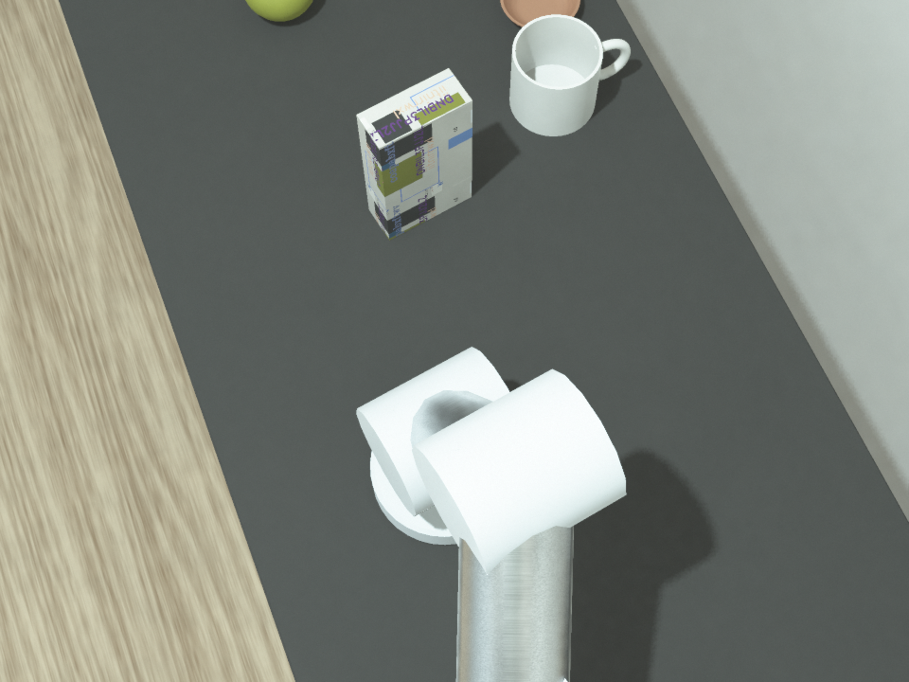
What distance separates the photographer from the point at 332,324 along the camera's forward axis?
4.140ft

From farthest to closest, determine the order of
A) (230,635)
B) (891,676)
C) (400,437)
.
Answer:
1. (230,635)
2. (891,676)
3. (400,437)

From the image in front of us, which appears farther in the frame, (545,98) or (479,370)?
(545,98)

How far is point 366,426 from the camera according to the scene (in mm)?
1077

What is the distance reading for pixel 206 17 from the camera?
1.41 meters

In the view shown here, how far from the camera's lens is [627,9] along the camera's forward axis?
7.154 ft

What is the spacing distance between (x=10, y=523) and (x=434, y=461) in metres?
1.39

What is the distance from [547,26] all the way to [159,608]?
1124 millimetres

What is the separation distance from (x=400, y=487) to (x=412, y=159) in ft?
1.01

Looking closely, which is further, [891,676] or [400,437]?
[891,676]

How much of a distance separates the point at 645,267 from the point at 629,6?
1010 millimetres

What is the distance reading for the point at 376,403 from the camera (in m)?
1.07

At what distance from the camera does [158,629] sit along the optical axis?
1976mm

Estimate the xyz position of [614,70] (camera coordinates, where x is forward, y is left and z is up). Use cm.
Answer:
(134.5, -16.5, 27.7)

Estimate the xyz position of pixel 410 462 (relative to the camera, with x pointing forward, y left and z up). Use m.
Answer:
(1.036, 0.035, -0.096)

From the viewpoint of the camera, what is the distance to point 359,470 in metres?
1.20

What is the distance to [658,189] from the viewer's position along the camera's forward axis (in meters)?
1.32
